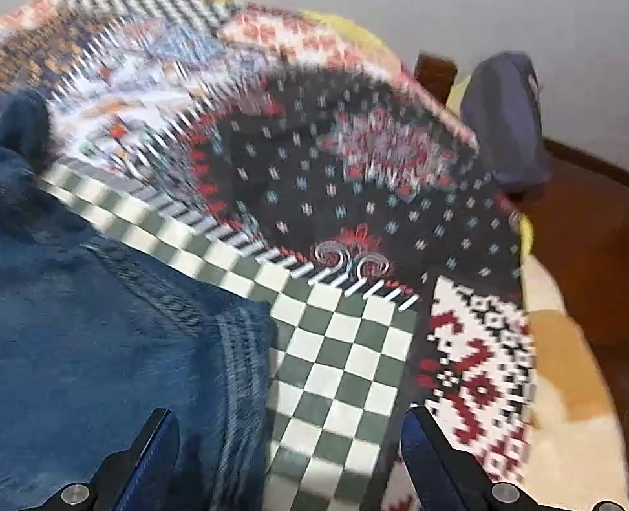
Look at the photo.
Query: Which is farther out, the spot at pixel (505,131) or the spot at pixel (55,187)?
Result: The spot at pixel (505,131)
Query: depth of the spot at pixel (21,15)
Result: 15.6 inches
Query: Judging by depth only, is the spot at pixel (172,26) nearer to the viewer than the spot at pixel (411,281)? Yes or no?
Result: No
Query: Straight-line distance, the spot at pixel (411,281) to the spot at pixel (478,120)?
Result: 44.6 inches
Query: I'd like to know which is nearer the camera: the spot at pixel (478,120) or the spot at pixel (390,158).
Result: The spot at pixel (390,158)
